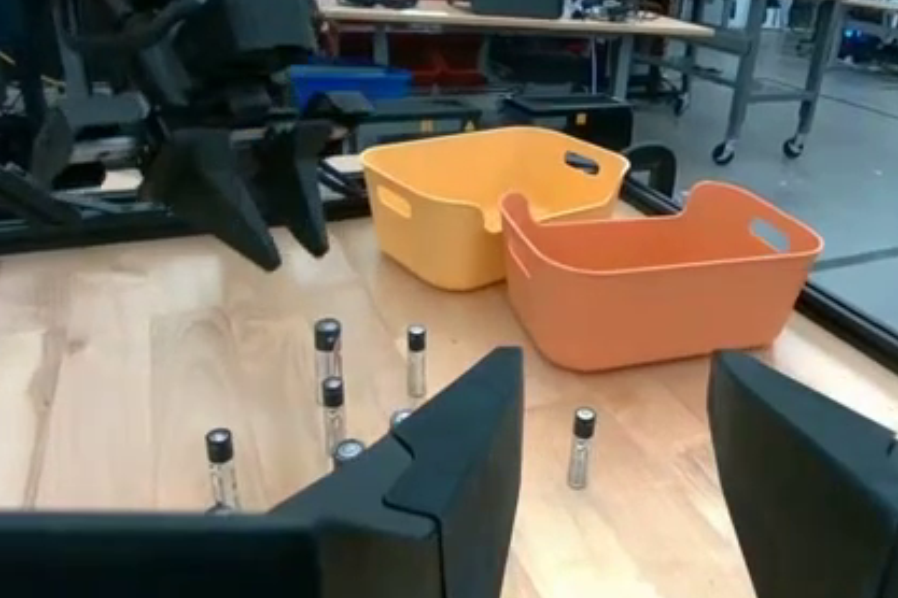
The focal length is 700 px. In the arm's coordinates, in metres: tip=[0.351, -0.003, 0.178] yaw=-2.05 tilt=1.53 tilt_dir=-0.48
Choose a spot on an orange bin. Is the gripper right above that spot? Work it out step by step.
Orange bin: pixel (670, 287)
Spot straight below the gripper: below the image
Error right in the image ≈ 0.063 m
Error up in the image ≈ 0.290 m
Image right, in the arm's axes = (cos(yaw), sin(yaw)) = (cos(-2.05), sin(-2.05)) = (-0.461, -0.887)
Image up, in the arm's axes = (-sin(yaw), cos(yaw)) = (0.887, -0.461)
Move = error right · image right + error up · image up = 0.063 · (-0.461, -0.887) + 0.290 · (0.887, -0.461) = (0.228, -0.190) m
New position = tip + move = (0.351, -0.003) + (0.228, -0.190) = (0.579, -0.193) m
Length of the move = √(0.228² + (-0.190)²) = 0.297 m
Lined up (within 0.02 m)? 0.297 ≥ 0.02, so no
